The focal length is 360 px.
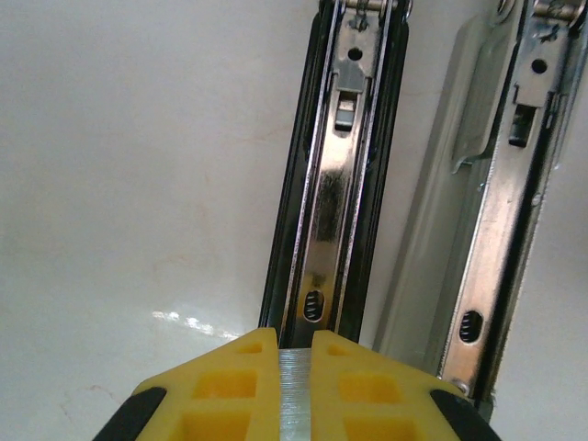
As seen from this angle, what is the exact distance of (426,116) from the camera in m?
0.122

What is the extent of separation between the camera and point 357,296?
0.110 meters

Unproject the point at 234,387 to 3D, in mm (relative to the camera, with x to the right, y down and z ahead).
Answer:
(-12, 34, 73)

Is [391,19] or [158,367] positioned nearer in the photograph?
[391,19]

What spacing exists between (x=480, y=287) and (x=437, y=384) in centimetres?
4.1

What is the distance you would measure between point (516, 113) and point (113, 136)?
0.443 ft

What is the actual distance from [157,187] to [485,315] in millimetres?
117

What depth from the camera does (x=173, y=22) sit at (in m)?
0.132

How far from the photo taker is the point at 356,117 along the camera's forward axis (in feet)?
0.325

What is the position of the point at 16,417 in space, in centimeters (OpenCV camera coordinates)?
(-11.7, 8.3, 15.2)

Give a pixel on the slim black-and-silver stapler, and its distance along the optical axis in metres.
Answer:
(335, 211), 0.100 metres

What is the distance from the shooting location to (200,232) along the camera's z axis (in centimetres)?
13.6

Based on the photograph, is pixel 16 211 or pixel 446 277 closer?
pixel 446 277

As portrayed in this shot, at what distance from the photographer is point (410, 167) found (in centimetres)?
12.4

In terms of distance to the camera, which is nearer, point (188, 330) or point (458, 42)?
point (458, 42)

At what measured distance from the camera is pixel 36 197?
0.144m

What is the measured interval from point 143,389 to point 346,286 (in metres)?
0.059

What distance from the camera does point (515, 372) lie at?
0.124m
